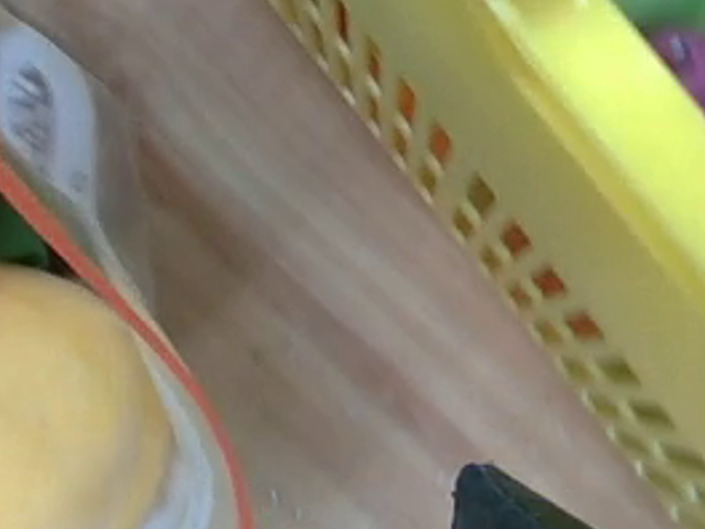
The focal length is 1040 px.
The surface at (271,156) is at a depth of 384 millimeters.
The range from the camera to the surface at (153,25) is 388 millimeters.
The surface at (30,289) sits 212 millimeters from the camera.
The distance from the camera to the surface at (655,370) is 255 millimeters.
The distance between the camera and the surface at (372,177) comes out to 386 millimeters.
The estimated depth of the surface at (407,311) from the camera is 379 millimeters.
